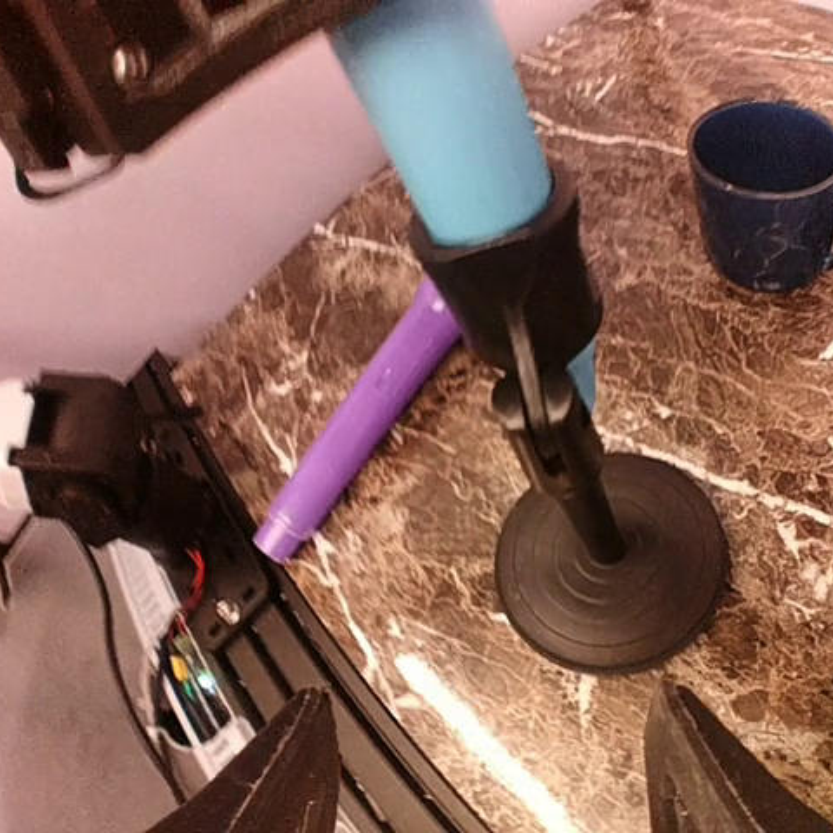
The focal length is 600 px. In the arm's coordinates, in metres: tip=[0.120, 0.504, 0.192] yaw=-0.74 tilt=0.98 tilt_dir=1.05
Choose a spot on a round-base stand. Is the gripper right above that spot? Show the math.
Round-base stand: at (620, 616)
Spot straight below the gripper: (619, 714)
Gap right in the image ≈ 0.004 m
Gap up in the image ≈ 0.046 m
Image right, in the arm's axes = (cos(yaw), sin(yaw)) = (cos(-0.74), sin(-0.74)) = (0.738, -0.674)
Image up, in the arm's axes = (-sin(yaw), cos(yaw)) = (0.674, 0.738)
Move = gap right * image right + gap up * image up = 0.004 * (0.738, -0.674) + 0.046 * (0.674, 0.738) = (0.034, 0.031) m
Goal = tip + move = (0.120, 0.504) + (0.034, 0.031) = (0.154, 0.535) m
Distance to move = sqrt(0.034^2 + 0.031^2) = 0.046 m
Lined up (within 0.02 m)? 0.046 >= 0.02, so no
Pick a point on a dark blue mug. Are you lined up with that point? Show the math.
Dark blue mug: at (771, 255)
Spot straight below the gripper: (619, 714)
Gap right in the image ≈ 0.110 m
Gap up in the image ≈ 0.217 m
Image right, in the arm's axes = (cos(yaw), sin(yaw)) = (cos(-0.74), sin(-0.74)) = (0.738, -0.674)
Image up, in the arm's axes = (-sin(yaw), cos(yaw)) = (0.674, 0.738)
Move = gap right * image right + gap up * image up = 0.110 * (0.738, -0.674) + 0.217 * (0.674, 0.738) = (0.227, 0.086) m
Goal = tip + move = (0.120, 0.504) + (0.227, 0.086) = (0.347, 0.590) m
Distance to move = sqrt(0.227^2 + 0.086^2) = 0.243 m
Lined up (within 0.02 m)? 0.243 >= 0.02, so no
